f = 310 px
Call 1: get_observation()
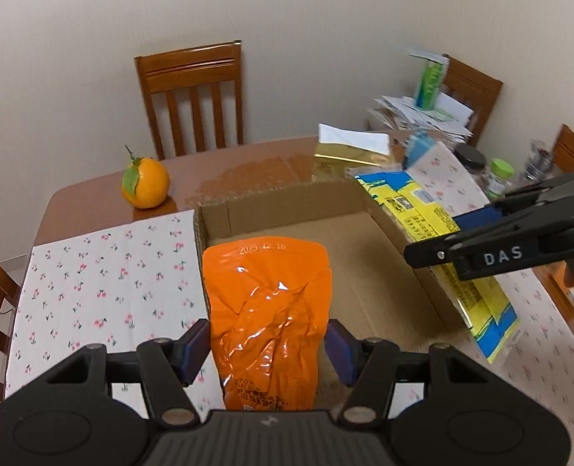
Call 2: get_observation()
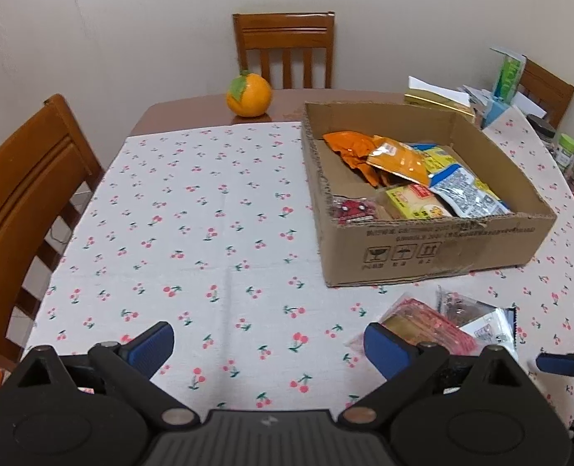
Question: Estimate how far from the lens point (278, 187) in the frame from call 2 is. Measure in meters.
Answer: 0.371 m

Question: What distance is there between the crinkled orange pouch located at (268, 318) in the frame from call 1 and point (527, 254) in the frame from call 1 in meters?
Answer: 0.133 m

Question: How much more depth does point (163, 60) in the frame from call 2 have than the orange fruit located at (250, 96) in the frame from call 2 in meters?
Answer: 0.595 m

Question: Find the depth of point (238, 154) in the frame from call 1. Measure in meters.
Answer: 0.593 m

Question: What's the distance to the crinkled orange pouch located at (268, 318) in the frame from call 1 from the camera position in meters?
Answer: 0.140 m

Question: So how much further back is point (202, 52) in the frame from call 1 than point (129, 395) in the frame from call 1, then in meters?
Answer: 0.683 m

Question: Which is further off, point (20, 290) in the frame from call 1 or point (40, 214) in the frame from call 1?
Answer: point (40, 214) in the frame from call 1

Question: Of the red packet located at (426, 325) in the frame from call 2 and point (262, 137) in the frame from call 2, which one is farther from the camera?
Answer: point (262, 137) in the frame from call 2

